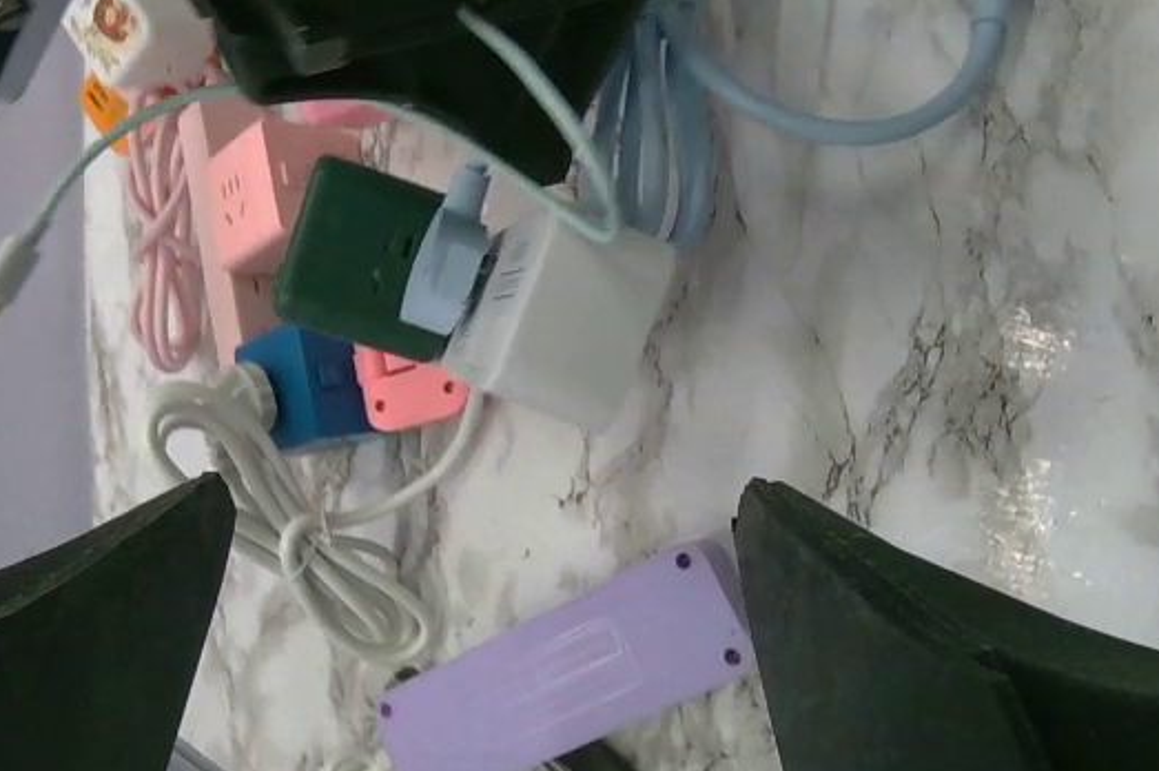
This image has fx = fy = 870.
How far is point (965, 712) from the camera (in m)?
0.077
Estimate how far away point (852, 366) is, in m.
0.295
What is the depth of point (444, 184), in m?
0.416
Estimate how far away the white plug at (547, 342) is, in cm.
19.8
